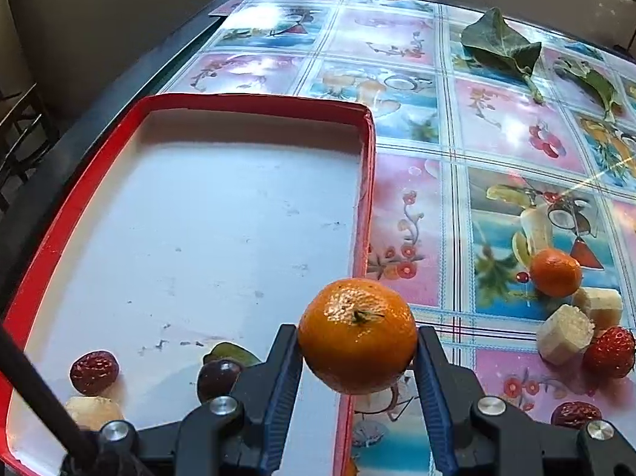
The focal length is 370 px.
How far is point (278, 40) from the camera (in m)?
0.396
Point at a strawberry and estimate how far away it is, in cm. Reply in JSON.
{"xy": [609, 355], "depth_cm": 17.0}
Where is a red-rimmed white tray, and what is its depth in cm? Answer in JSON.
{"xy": [208, 219], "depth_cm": 22.8}
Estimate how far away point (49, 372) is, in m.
0.152
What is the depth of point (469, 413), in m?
0.073
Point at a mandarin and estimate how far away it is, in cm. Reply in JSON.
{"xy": [356, 331], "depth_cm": 9.4}
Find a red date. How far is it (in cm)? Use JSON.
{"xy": [575, 415], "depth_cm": 15.3}
